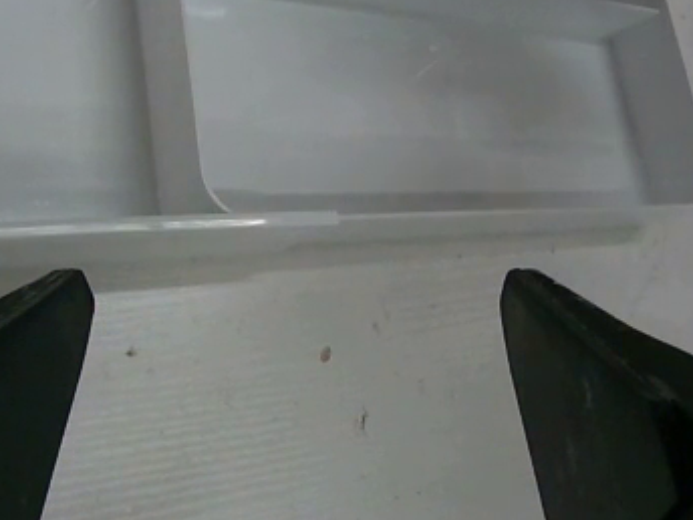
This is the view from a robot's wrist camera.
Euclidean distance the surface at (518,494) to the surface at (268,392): 11.6 centimetres
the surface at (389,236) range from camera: 30.4 centimetres
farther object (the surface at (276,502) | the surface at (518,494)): The surface at (518,494)
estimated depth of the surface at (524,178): 35.5 centimetres
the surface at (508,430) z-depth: 32.1 centimetres
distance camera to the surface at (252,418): 26.2 centimetres
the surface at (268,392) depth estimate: 26.7 centimetres
